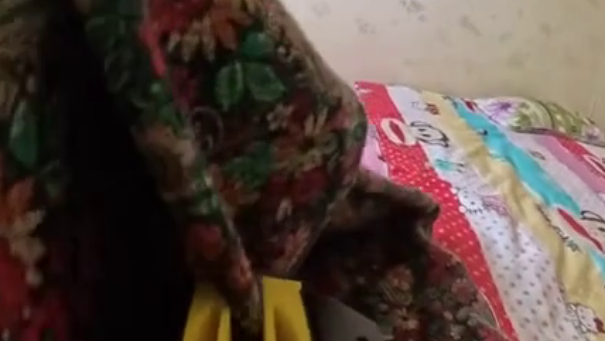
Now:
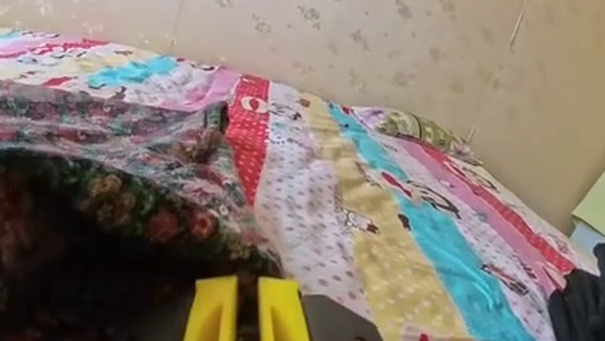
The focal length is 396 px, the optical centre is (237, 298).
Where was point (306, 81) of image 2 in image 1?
[420, 78]
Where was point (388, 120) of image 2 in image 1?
[519, 116]
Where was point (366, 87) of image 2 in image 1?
[483, 74]
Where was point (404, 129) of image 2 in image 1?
[537, 122]
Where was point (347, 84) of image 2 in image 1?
[462, 74]
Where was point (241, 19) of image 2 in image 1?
[342, 24]
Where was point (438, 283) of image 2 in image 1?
out of view
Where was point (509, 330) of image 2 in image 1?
out of view
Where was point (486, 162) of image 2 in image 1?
out of view
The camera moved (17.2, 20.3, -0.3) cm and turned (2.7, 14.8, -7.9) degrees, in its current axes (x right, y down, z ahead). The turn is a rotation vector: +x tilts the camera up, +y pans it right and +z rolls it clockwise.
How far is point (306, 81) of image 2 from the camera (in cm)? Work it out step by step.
Match in image 1: (420, 78)
Lens distortion: too large to triangulate
Depth ≈ 148.7 cm
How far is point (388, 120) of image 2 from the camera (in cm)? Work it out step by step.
Match in image 1: (519, 116)
Lens distortion: too large to triangulate
Depth ≈ 125.9 cm
